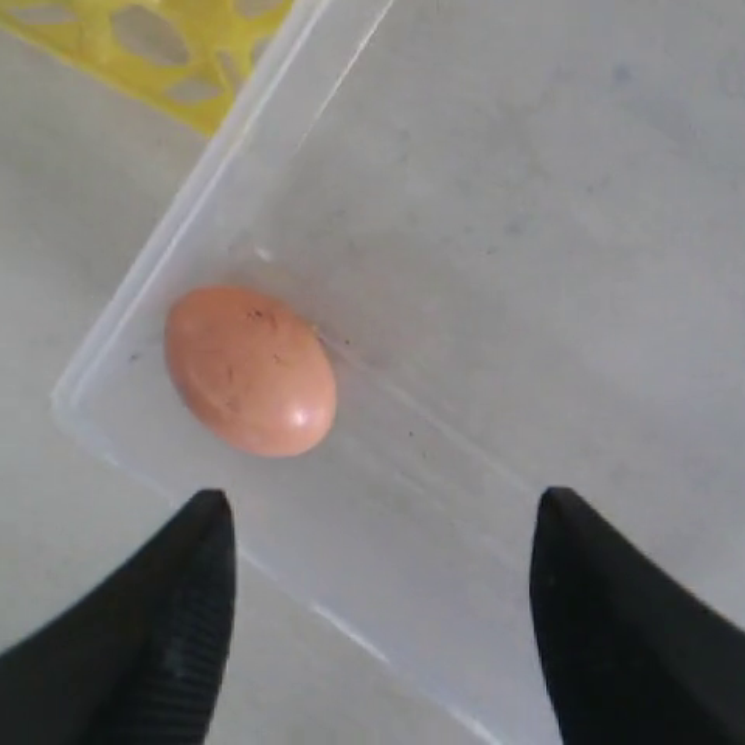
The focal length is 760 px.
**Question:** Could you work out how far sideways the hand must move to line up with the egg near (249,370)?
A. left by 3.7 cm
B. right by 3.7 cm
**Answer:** A

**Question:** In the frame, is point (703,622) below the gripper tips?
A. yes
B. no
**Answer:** A

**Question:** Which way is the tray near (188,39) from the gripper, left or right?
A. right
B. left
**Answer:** B

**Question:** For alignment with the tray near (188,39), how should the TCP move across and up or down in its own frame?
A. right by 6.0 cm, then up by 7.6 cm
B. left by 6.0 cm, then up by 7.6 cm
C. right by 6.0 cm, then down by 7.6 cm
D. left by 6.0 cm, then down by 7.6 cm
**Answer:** B

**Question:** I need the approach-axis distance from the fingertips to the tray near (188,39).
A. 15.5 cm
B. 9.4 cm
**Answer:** A

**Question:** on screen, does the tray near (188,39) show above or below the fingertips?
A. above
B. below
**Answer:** A

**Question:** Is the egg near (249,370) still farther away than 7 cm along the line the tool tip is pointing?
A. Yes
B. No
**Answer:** A

